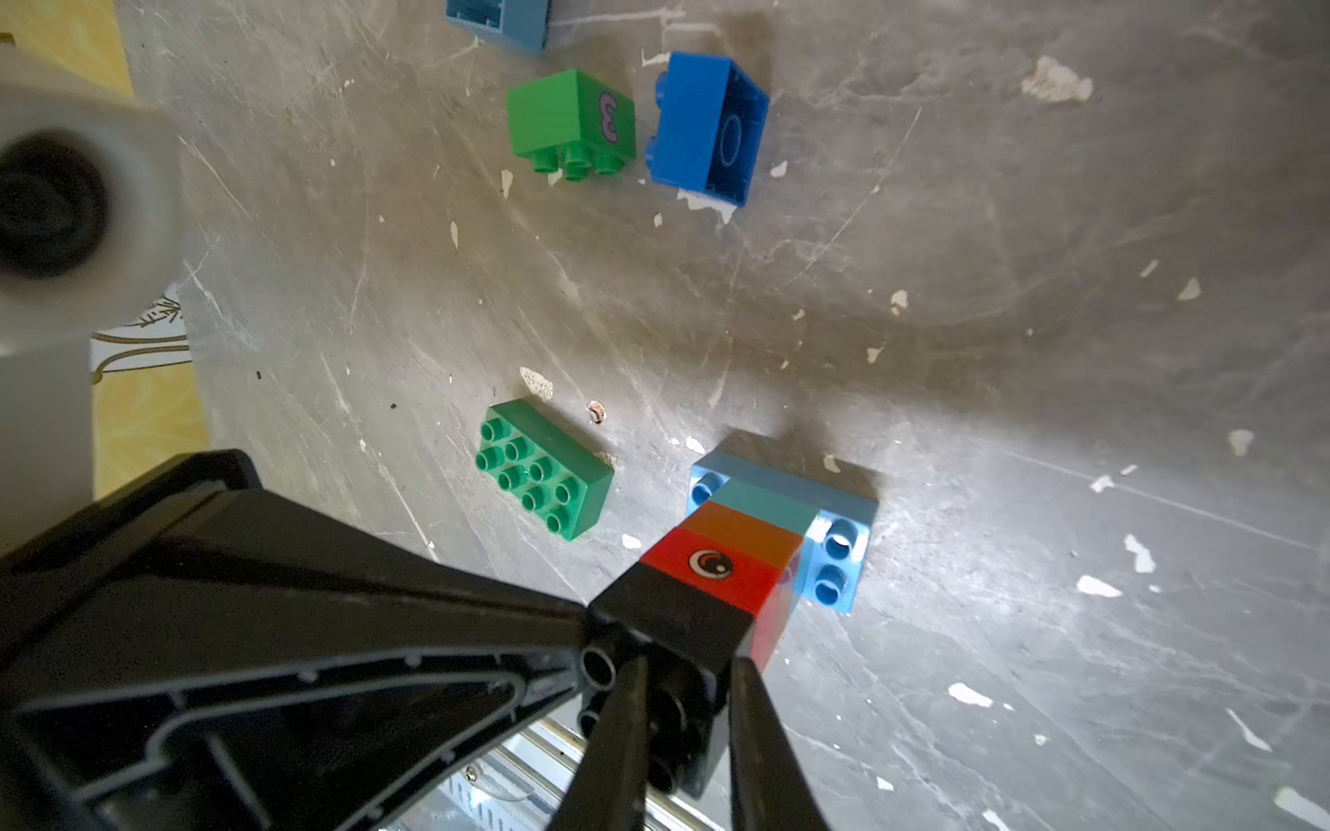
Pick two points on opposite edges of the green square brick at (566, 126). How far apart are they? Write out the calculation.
Real size ≈ 4.2 cm
Opposite edges: (510, 135), (635, 116)
Size in pixels = √((635 − 510)² + (135 − 116)²) = 126 px
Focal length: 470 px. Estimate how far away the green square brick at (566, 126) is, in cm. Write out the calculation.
Depth = focal length × real size ÷ size in pixels = 470 × 4.2 ÷ 126 = 15.7 cm
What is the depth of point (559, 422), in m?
0.211
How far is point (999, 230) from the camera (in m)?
0.124
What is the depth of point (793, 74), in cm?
13.8
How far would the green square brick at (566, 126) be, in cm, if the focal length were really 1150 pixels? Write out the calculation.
Depth = focal length × real size ÷ size in pixels = 1150 × 4.2 ÷ 126 = 38.3 cm
